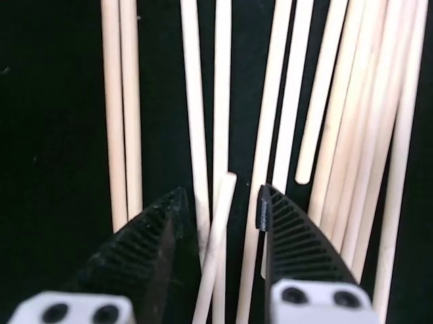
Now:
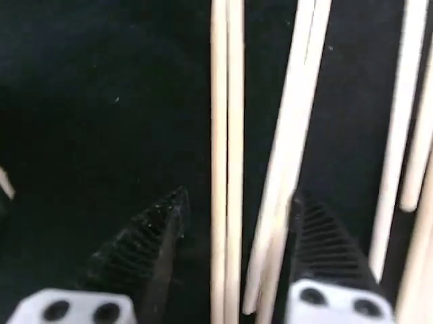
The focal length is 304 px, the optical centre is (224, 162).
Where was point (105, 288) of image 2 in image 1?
on the gripper
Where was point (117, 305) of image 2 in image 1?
on the gripper
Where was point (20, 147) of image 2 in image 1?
out of view
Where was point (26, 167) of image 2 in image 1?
out of view
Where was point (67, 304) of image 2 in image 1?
on the gripper
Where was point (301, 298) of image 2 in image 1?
on the gripper
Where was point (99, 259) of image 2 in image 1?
on the gripper
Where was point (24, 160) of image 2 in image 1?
out of view
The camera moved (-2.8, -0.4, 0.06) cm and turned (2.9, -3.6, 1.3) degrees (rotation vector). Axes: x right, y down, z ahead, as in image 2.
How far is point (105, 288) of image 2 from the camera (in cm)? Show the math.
Same point in image 1: it moves with the camera, so can't triangulate
Estimated depth ≈ 8.1 cm
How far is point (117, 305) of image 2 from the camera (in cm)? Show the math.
Same point in image 1: it moves with the camera, so can't triangulate
Estimated depth ≈ 7.3 cm
